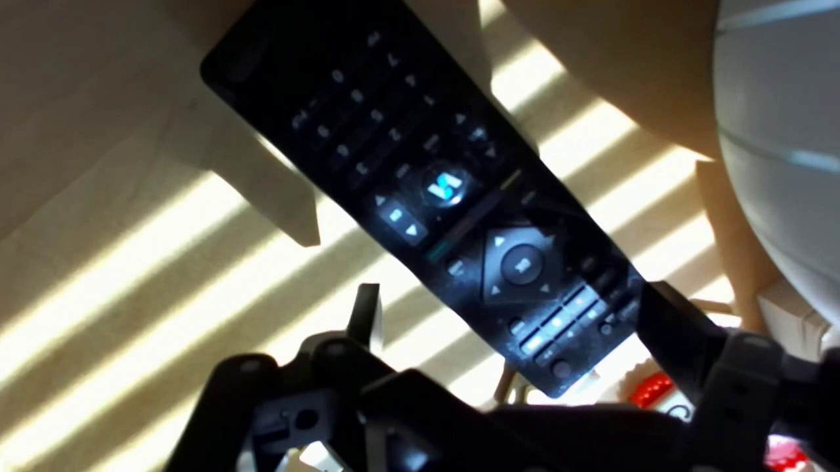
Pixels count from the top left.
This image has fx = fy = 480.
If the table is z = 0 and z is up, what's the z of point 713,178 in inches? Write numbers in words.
zero inches
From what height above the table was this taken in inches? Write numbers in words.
seven inches
